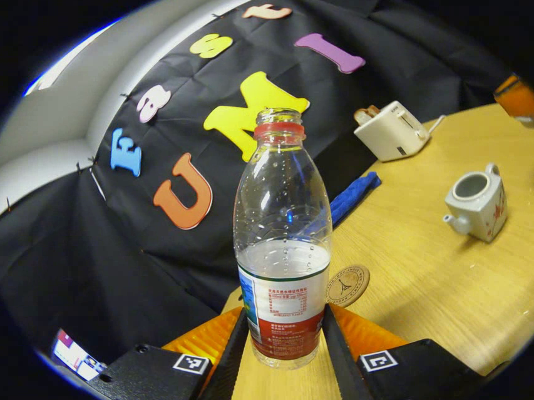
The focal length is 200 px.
Operator: Would the bottle at pixel (281, 207) go between two walls 100 mm apart? Return a boolean.
Robot: True
